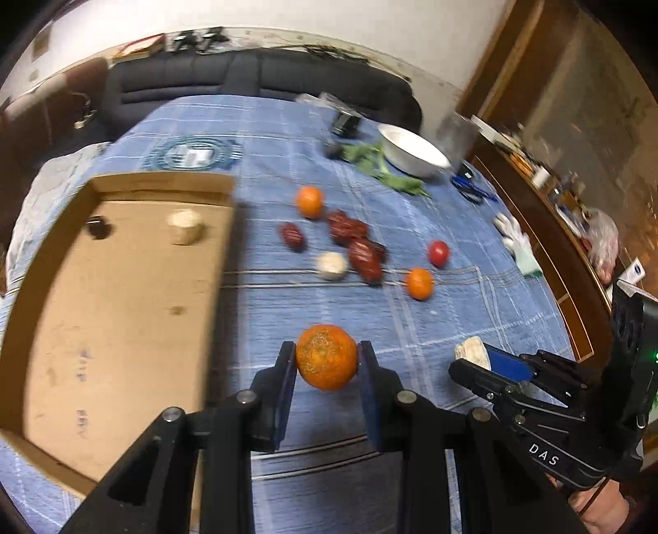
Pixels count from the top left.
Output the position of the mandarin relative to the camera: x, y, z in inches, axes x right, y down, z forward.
[0.0, 1.2, 4.0]
